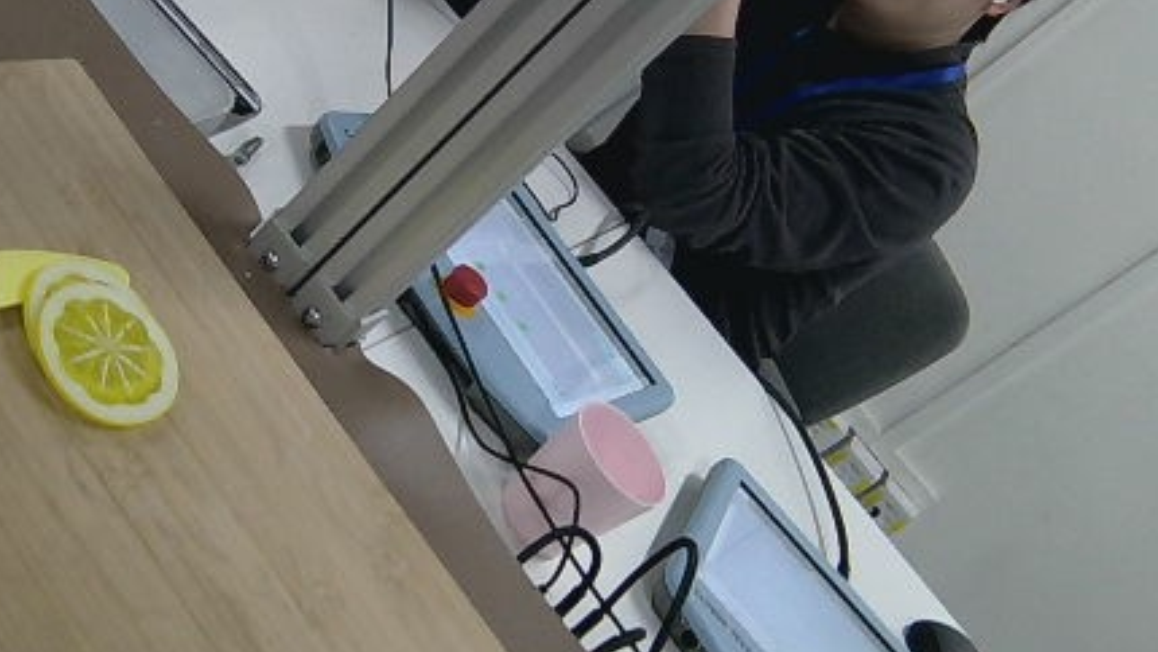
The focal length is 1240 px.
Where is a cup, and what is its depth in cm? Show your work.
Pixel: (596, 451)
Edge pixels: (552, 437), (603, 529)
Size in the image = sqrt((603 - 552)^2 + (529 - 437)^2) = 105 px
Actual size: about 6.2 cm
Distance from the camera = focal length * actual size / size in the image = 1240 * 6.2 / 105 = 73.2 cm
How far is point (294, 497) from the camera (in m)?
0.482
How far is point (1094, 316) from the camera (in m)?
2.182
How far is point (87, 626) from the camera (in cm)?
38.2
